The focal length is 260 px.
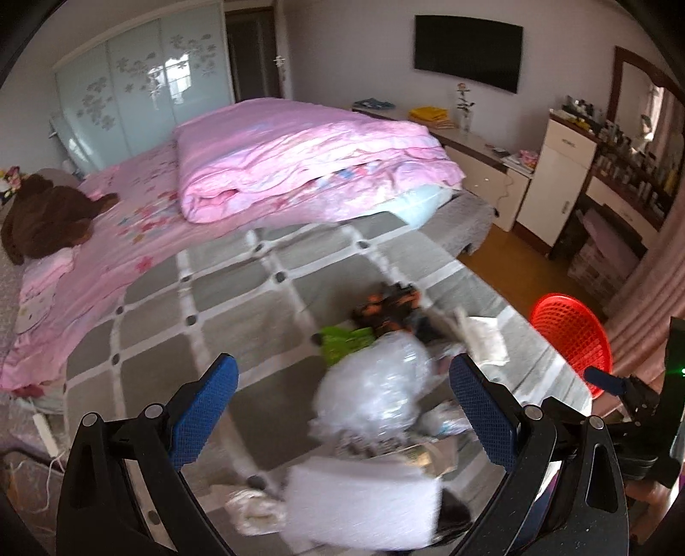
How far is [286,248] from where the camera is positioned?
14.54 inches

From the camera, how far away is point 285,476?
180 millimetres

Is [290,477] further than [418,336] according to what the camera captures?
No

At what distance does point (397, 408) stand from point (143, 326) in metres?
0.322

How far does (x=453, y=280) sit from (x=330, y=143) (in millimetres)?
662

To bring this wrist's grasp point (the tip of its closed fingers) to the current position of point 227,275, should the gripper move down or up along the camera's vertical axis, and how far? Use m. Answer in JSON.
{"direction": "up", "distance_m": 0.049}

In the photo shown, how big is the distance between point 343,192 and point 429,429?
0.677 metres

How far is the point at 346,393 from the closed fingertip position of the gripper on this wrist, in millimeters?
63

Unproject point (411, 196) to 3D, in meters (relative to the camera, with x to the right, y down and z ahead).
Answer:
(0.227, -0.292, 0.812)

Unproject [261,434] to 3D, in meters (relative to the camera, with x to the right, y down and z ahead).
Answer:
(-0.073, 0.135, 0.204)

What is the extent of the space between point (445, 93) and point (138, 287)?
87.94 inches

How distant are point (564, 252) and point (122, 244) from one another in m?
2.227

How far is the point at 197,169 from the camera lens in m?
0.651

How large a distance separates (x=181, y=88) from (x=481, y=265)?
356.9 centimetres

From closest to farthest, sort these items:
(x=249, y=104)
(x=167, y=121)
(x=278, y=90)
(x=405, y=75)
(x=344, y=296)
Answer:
(x=344, y=296)
(x=249, y=104)
(x=405, y=75)
(x=167, y=121)
(x=278, y=90)

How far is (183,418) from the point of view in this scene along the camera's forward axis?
6.3 centimetres

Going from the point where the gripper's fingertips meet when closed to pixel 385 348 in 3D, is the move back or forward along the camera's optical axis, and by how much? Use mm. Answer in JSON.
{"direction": "forward", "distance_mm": 53}

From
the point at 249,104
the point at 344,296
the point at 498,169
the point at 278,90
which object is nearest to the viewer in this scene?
the point at 344,296

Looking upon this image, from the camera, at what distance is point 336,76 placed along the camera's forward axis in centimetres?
241.7

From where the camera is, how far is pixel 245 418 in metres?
0.214

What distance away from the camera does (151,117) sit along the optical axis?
6.723 ft

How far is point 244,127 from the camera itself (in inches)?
39.07

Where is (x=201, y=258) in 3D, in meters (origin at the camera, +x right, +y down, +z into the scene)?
(-0.226, -0.044, 0.383)

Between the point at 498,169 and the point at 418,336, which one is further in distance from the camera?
the point at 498,169

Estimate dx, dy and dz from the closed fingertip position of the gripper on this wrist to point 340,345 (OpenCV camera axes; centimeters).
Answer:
(-0.2, 2.2, 11.5)

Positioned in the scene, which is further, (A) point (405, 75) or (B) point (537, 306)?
(A) point (405, 75)

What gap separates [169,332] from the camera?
0.890ft
